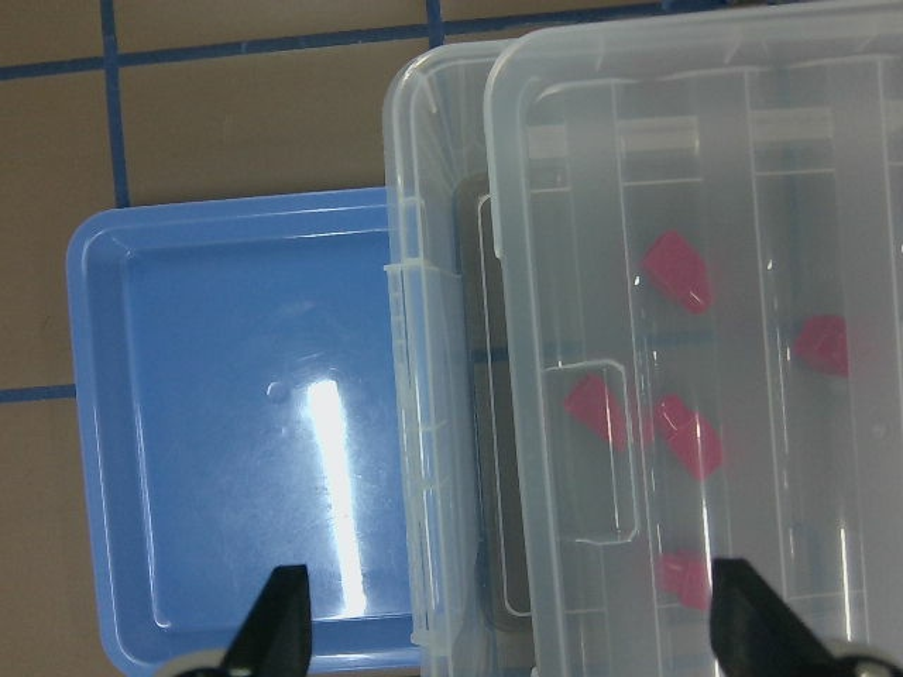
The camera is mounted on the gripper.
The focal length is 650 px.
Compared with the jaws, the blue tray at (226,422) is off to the left.
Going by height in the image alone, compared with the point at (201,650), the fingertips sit higher.
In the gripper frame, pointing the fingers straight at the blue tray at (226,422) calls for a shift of 7.1 in to the left and 1.4 in down.
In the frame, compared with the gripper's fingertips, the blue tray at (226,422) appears higher.
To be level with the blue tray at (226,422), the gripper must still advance 12.6 in.
